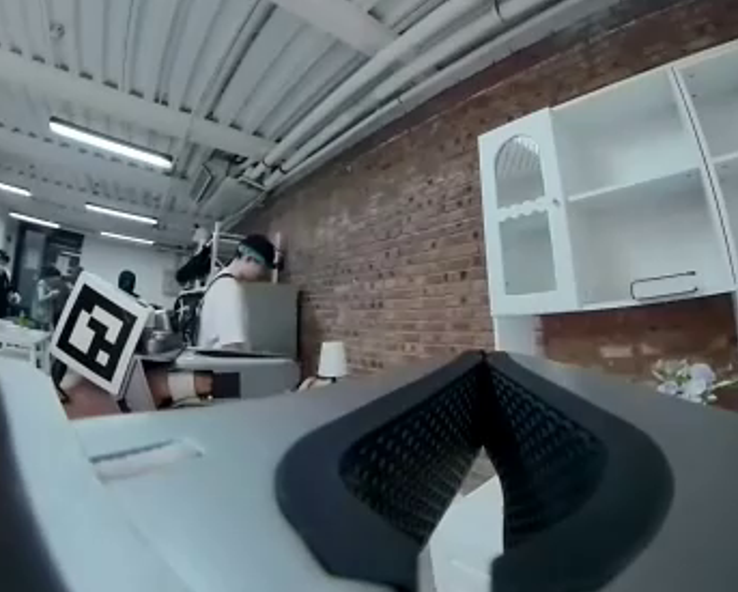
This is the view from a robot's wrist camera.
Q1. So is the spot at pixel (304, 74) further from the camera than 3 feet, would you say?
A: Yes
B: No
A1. A

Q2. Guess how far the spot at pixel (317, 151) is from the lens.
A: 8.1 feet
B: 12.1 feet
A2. A

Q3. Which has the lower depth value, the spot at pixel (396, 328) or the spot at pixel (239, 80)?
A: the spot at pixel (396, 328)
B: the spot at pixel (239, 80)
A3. A

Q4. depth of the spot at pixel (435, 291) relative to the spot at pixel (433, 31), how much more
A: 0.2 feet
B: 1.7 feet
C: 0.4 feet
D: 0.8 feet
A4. B

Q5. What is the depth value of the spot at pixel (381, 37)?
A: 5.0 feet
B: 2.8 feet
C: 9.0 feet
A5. A

